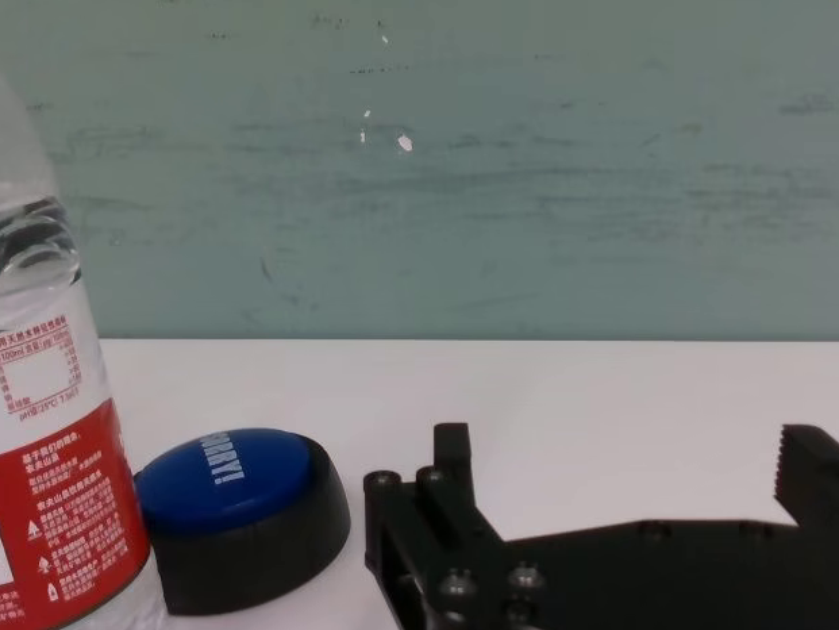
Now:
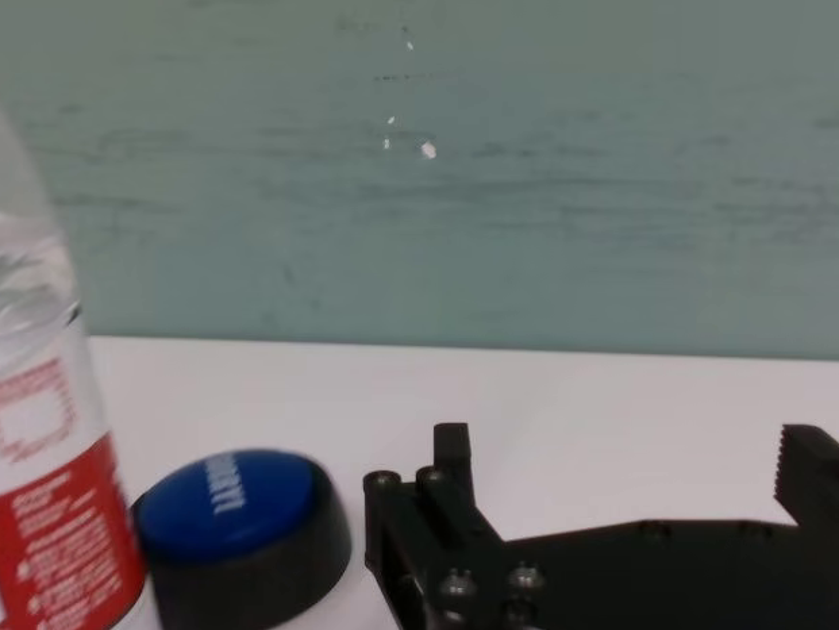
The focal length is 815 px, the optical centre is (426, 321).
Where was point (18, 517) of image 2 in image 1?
[25, 475]
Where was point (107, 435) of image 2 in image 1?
[111, 401]
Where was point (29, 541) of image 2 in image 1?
[37, 501]
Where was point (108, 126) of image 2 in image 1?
[83, 131]
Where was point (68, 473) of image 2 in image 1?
[74, 434]
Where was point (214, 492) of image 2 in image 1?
[213, 466]
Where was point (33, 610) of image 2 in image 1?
[43, 571]
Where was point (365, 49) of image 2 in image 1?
[340, 45]
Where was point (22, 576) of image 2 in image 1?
[31, 536]
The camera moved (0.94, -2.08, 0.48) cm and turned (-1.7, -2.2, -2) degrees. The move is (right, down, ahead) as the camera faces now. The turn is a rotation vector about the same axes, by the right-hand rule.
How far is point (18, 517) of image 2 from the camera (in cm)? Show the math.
Same point in image 1: (25, 475)
Lens distortion: small
Without the rotation = (25, 475) rotated by (1.7, 2.2, 2) degrees = (60, 434)
Disparity in y = 434 - 517 = -83 px
Pixels from centre = 434 - 321 = 113 px
Depth = (focal length · move down - pixels from centre · move ahead) / disparity = (815 · (-2.08) - 113 · 0.48) / (-83) = (-1695.2 - 54.24) / (-83) = -1749.44 / (-83) = 21.1 cm
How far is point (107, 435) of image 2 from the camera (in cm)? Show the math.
Same point in image 1: (111, 401)
Lens distortion: small
Without the rotation = (111, 401) rotated by (1.7, 2.2, 2) degrees = (145, 365)
Disparity in y = 365 - 435 = -70 px
Pixels from centre = 365 - 321 = 44 px
Depth = (focal length · move down - pixels from centre · move ahead) / disparity = (815 · (-2.08) - 44 · 0.48) / (-70) = (-1695.2 - 21.12) / (-70) = -1716.32 / (-70) = 24.5 cm
